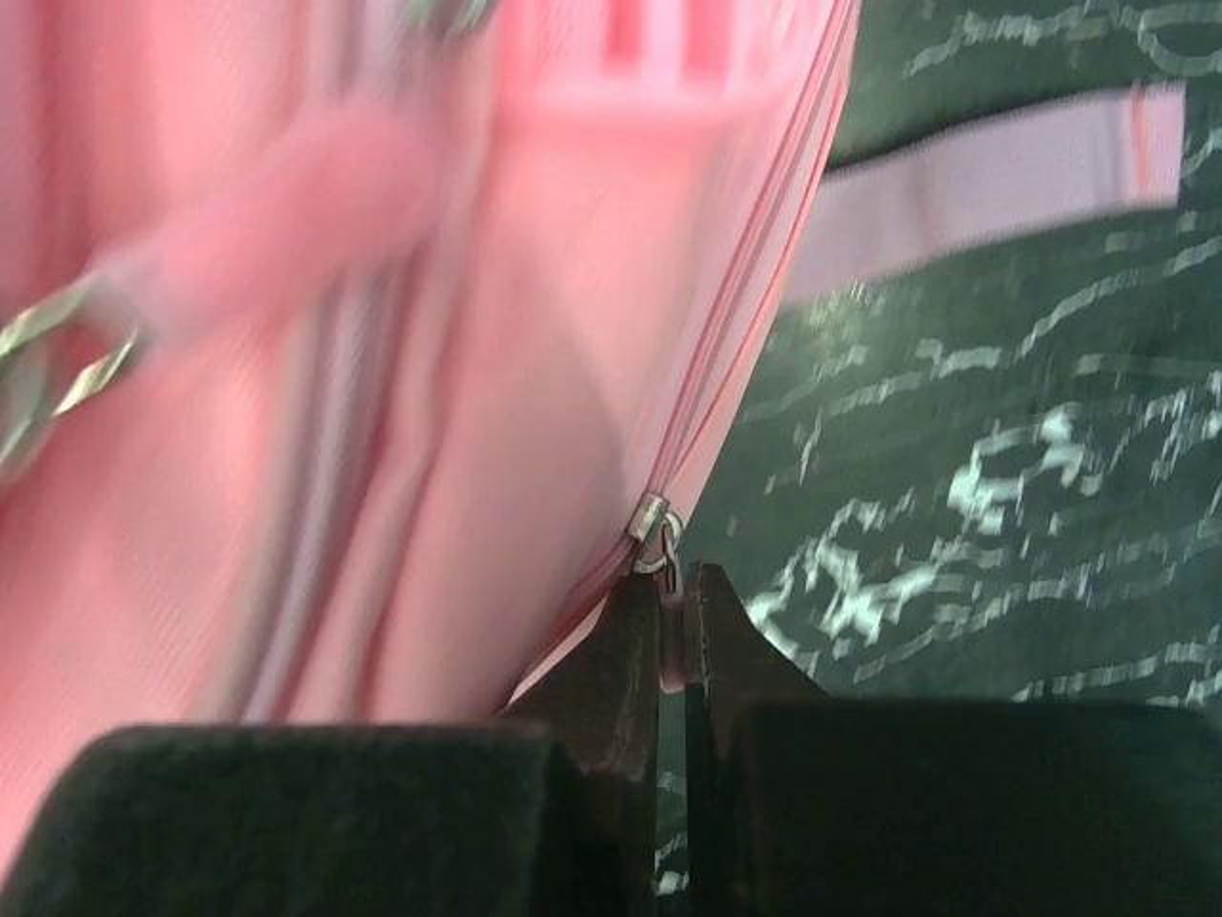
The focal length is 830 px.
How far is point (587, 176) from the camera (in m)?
0.17
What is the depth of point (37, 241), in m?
0.18
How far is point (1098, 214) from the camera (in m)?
0.21
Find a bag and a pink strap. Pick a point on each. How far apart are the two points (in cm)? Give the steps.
Bag: pixel (356, 383), depth ≈ 17.6 cm
Pink strap: pixel (1007, 172), depth ≈ 20.2 cm
Offset across the image ≈ 15.9 cm
Depth offset = 20.2 - 17.6 = 2.6 cm
Total distance = √(offset across the image² + depth offset²) = √(15.9² + 2.6²) = 16.1 cm
